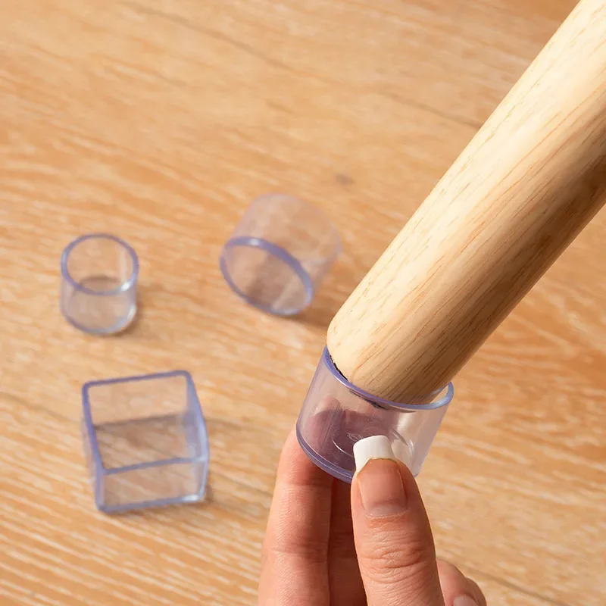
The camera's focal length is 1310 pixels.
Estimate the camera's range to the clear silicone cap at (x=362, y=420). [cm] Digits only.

32.7

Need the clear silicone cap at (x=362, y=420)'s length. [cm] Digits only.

3.5

